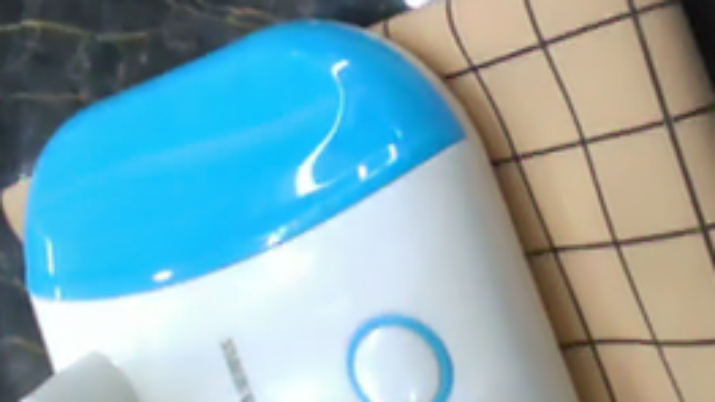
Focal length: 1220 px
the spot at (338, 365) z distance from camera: 29 cm
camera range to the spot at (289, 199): 29 cm
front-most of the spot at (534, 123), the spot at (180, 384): the spot at (534, 123)
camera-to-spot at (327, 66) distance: 29 cm
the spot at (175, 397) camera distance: 32 cm
